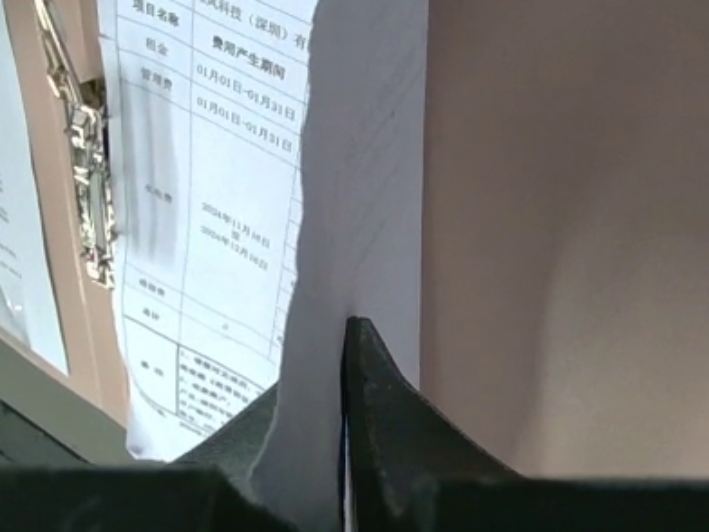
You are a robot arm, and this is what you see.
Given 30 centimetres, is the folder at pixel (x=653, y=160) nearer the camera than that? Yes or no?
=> Yes
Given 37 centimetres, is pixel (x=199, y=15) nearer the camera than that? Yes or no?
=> Yes
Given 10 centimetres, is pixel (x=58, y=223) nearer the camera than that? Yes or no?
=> No
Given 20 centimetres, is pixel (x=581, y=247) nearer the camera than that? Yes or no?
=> Yes
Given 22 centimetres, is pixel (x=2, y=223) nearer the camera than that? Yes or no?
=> No
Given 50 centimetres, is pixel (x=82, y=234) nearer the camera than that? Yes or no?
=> Yes
